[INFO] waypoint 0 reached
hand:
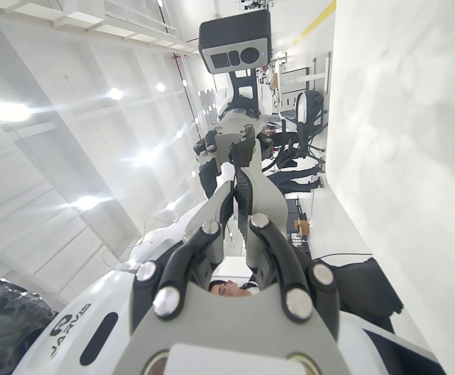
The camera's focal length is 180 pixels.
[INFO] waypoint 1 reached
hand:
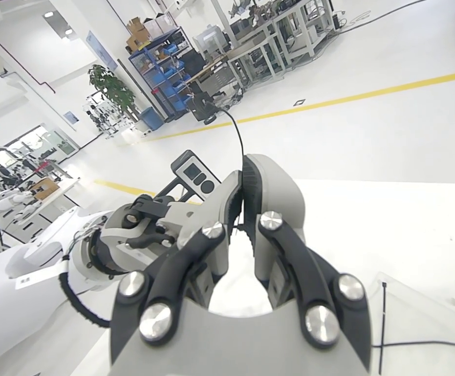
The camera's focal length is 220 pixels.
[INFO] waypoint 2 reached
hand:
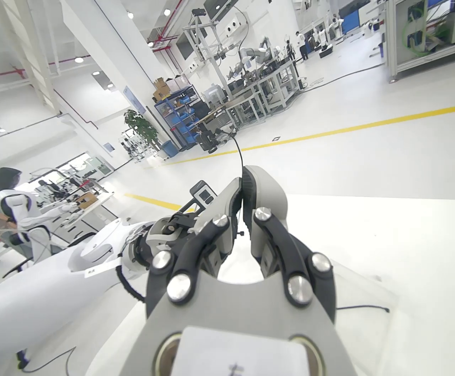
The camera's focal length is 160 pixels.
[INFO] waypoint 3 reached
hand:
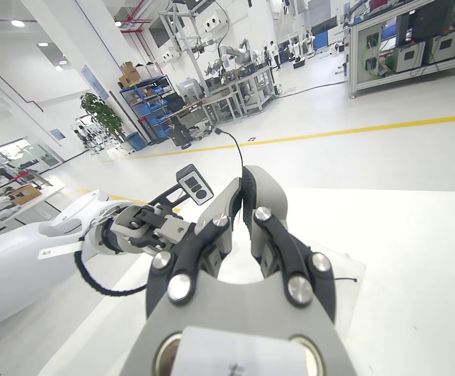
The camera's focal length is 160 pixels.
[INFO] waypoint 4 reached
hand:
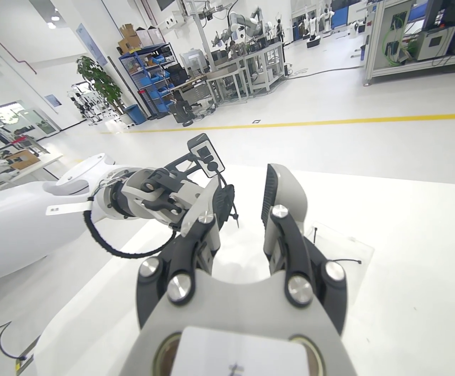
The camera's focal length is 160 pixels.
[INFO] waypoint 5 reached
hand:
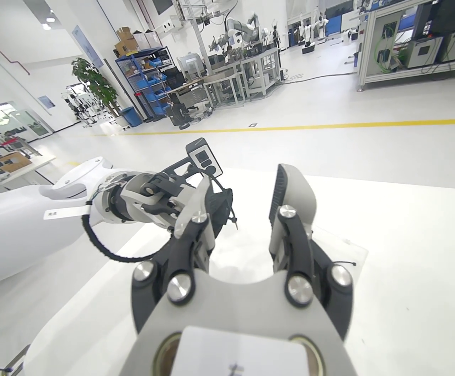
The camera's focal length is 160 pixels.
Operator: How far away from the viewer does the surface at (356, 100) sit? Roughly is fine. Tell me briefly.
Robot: The camera is 2.3 meters from the surface at (356, 100).
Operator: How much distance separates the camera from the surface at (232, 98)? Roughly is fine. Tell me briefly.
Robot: 3.9 meters from the camera.
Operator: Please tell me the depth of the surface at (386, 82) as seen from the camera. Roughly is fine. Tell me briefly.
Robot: Looks like 2.4 meters.
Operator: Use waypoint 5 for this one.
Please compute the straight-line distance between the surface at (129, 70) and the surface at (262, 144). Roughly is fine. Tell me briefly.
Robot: Looks like 4.2 meters.
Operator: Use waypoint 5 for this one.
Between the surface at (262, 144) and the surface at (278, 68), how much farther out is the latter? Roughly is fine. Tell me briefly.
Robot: Around 1.8 meters deeper.
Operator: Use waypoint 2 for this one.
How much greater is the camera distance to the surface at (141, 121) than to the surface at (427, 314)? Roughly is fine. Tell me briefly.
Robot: Just about 4.6 meters.
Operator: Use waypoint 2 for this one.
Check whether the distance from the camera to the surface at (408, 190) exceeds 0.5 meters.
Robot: yep
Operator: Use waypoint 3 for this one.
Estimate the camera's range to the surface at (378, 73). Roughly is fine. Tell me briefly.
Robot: I'd estimate 2.3 meters.
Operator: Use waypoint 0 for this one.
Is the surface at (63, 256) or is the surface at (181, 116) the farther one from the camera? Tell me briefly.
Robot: I'd go with the surface at (181, 116).
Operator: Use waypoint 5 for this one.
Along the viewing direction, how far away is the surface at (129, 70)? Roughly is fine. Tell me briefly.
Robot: Roughly 3.9 meters from the viewpoint.
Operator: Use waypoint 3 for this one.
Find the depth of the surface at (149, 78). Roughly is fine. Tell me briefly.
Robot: That's 4.2 meters.
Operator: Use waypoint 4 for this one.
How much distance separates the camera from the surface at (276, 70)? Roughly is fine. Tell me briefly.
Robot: About 3.8 meters.
